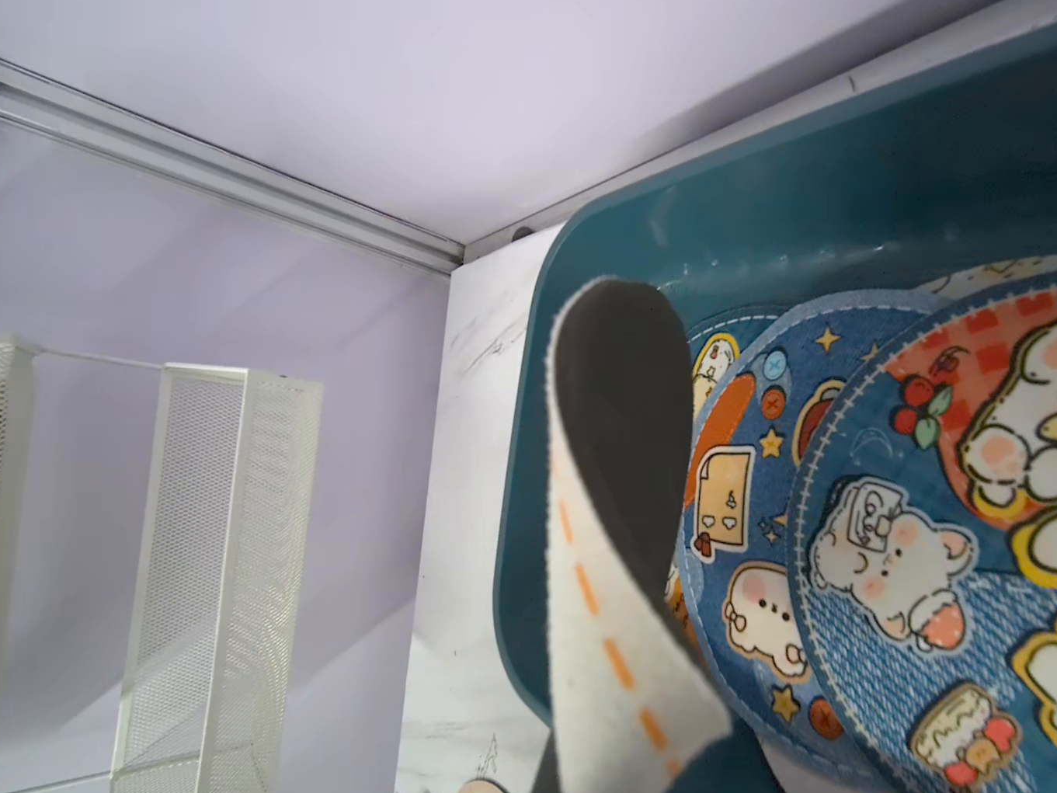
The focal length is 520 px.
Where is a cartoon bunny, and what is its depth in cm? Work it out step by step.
Location: (886, 556)
Edges: (868, 611), (927, 518)
Size in pixels = √((927 - 868)² + (611 - 518)²) = 110 px
Actual size ≈ 3.7 cm
Depth = focal length · actual size / size in pixels = 520 · 3.7 / 110 = 17.5 cm
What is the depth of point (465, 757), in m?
0.45
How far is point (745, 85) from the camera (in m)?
0.30
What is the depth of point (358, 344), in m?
0.54
